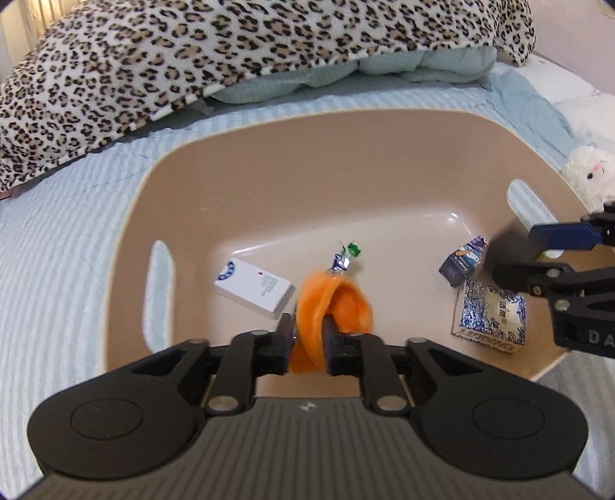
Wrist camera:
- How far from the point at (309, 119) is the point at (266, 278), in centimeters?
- Roughly 12.9 cm
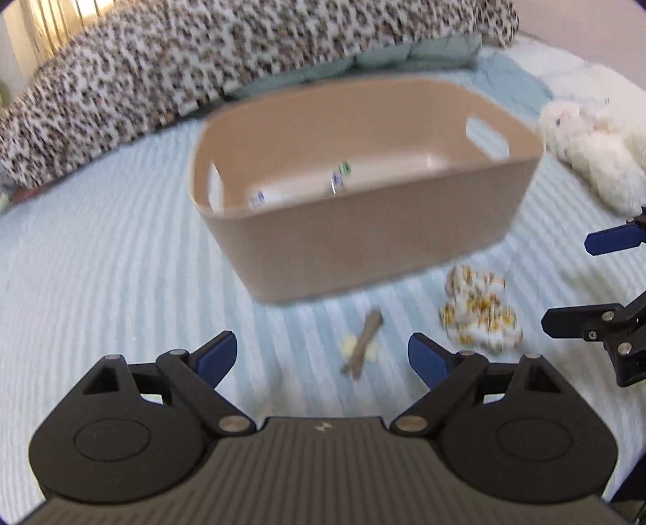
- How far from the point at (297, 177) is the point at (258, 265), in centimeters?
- Roughly 19.0 cm
